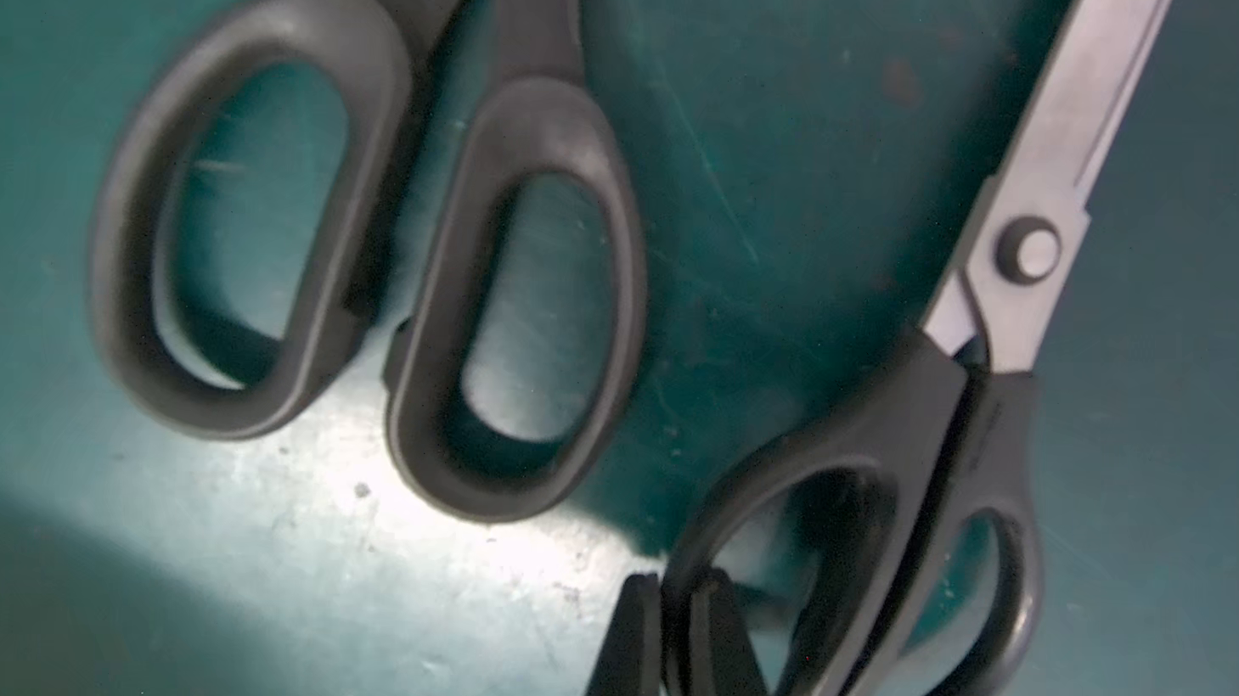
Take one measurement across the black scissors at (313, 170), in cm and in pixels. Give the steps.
Actual span ≈ 7.0 cm
Opposite edges: (102, 187), (617, 146)
Span in the image = sqrt((617 - 102)^2 + (187 - 146)^2) = 517 px
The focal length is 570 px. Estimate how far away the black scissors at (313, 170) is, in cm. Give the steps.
Distance = focal length * actual span / span in the image = 570 * 7.0 / 517 = 7.7 cm
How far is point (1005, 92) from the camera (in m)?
0.090
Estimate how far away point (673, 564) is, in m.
0.088
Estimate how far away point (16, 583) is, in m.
0.102
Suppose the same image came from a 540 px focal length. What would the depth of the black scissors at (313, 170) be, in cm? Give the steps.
Distance = focal length * actual span / span in the image = 540 * 7.0 / 517 = 7.3 cm
